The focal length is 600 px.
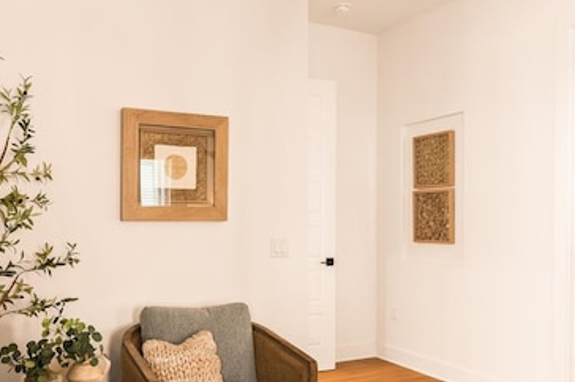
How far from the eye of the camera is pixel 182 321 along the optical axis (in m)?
2.96

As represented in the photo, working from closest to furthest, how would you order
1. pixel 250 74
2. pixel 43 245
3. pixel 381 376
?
pixel 43 245, pixel 250 74, pixel 381 376

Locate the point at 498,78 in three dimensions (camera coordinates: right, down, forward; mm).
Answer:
(1496, -797, 4365)

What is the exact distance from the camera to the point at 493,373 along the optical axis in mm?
4278

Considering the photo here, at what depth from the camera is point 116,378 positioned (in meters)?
3.10

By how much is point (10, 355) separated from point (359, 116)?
3.68 meters

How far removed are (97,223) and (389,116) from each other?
3115mm

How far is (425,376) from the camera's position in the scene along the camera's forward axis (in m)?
4.83

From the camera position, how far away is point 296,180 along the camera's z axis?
12.2 ft

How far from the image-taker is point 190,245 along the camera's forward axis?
3.35 meters

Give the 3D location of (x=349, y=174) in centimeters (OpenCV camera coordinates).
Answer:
(56, -14, 544)

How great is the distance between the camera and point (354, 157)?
5.46 m

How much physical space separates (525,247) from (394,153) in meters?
1.59

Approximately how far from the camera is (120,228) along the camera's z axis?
3.16m

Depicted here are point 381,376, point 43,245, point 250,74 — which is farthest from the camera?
point 381,376

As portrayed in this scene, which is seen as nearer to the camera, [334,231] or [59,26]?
[59,26]

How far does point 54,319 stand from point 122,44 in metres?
1.48

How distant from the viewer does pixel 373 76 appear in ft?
18.3

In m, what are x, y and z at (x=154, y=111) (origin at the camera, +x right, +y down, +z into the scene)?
(-0.73, -0.43, 3.26)

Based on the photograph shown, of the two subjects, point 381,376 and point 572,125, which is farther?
point 381,376

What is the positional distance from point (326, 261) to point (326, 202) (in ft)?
1.65

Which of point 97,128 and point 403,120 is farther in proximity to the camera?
point 403,120

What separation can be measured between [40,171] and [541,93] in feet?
10.2
